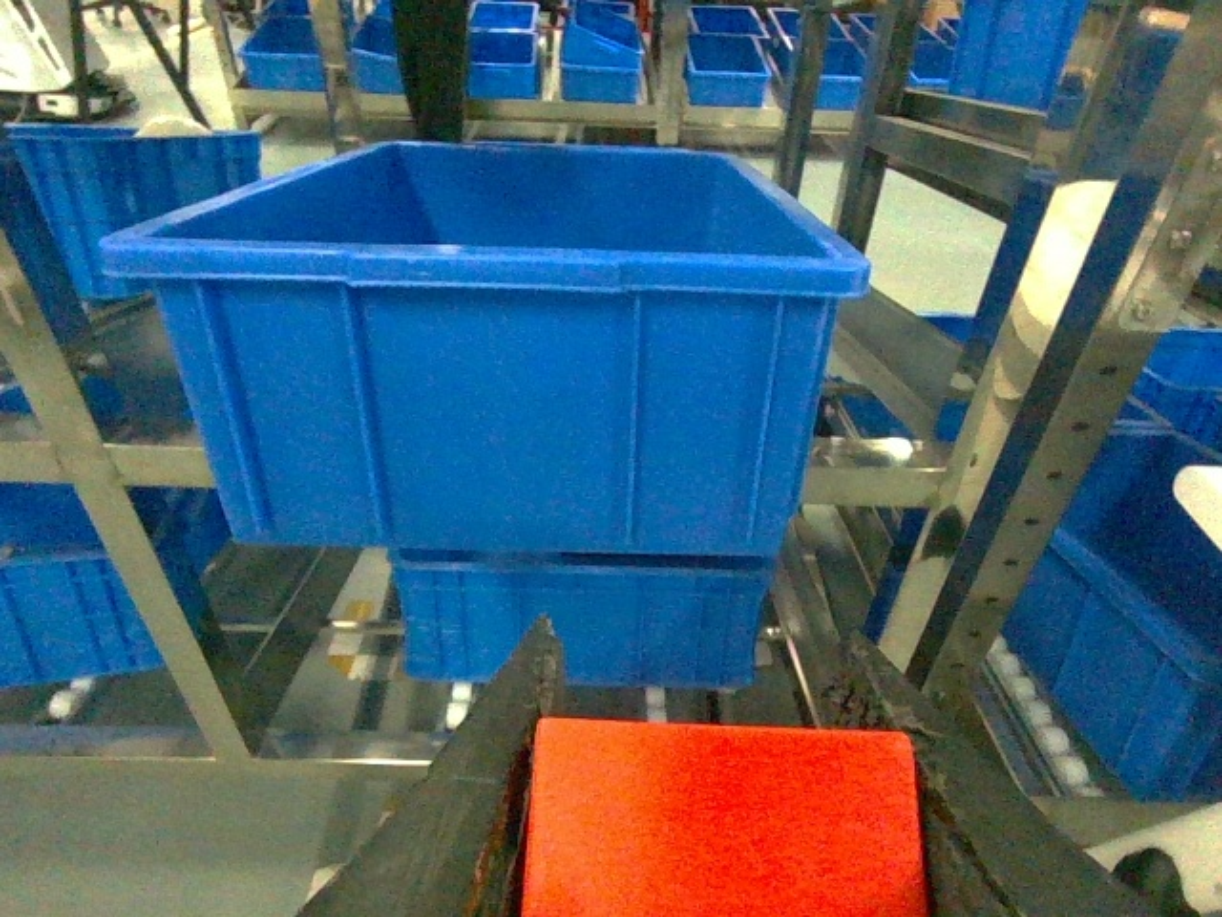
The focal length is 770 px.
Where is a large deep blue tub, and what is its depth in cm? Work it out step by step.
Location: (499, 344)
Edges: (172, 342), (825, 354)
Apparent size = √((825 − 172)² + (354 − 342)²) = 653 px
Real size ≈ 31.1 cm
Distance from the camera = focal length × real size / apparent size = 770 × 31.1 / 653 = 36.7 cm
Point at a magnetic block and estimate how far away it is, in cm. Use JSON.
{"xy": [726, 824], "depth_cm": 6.6}
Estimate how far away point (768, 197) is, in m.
0.51
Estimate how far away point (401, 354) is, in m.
0.36
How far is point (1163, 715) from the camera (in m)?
0.71
